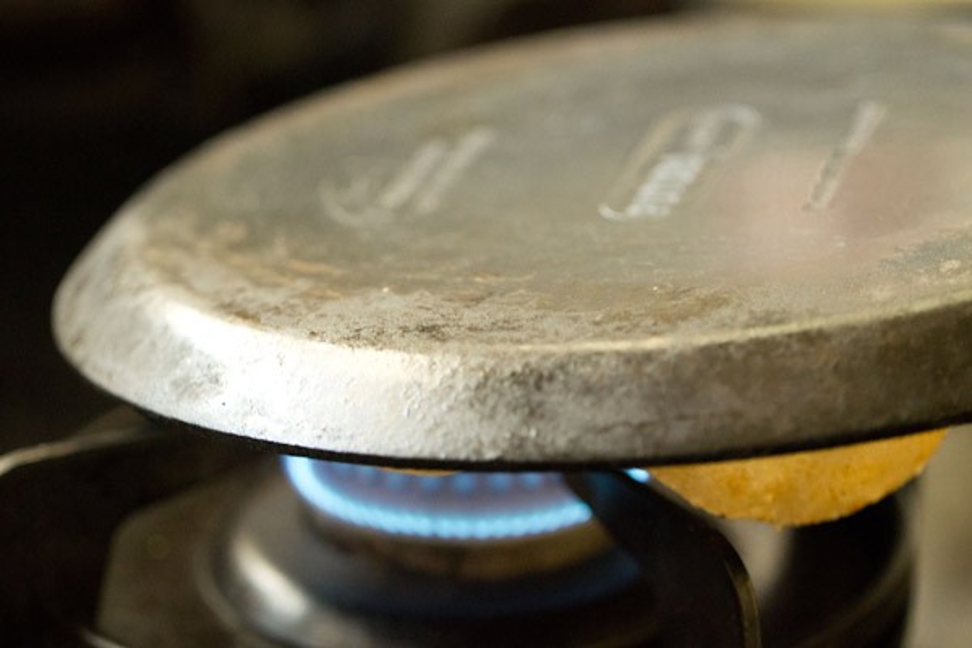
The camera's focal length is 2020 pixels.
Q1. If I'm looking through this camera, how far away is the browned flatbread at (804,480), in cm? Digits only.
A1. 44.0

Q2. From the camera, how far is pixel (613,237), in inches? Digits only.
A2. 17.6

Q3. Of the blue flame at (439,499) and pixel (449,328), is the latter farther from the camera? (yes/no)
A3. no

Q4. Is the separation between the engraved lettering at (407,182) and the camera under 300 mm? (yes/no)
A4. no

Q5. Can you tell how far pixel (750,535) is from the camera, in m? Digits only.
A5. 0.506

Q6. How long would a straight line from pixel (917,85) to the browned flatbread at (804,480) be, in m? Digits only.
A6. 0.124

